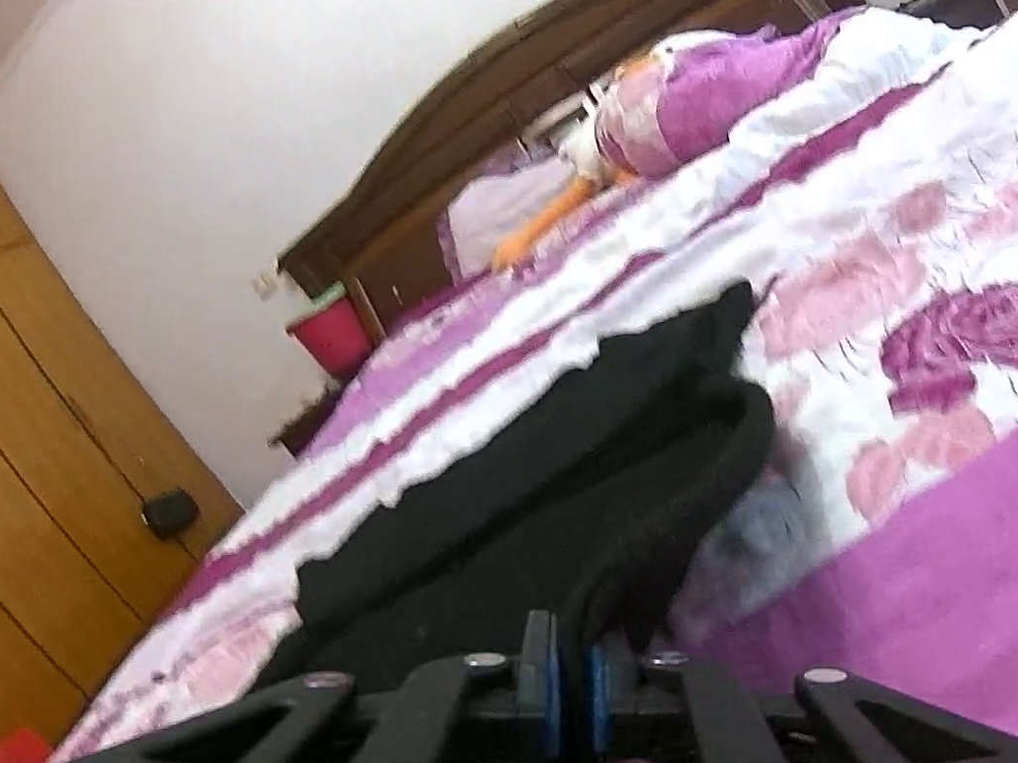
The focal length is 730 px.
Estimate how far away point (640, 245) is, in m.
0.859
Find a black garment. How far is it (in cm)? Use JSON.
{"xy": [583, 516], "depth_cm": 38.6}
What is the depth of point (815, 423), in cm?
32.1
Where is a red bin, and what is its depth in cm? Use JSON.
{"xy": [332, 330], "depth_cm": 230.8}
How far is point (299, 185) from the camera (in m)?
2.325
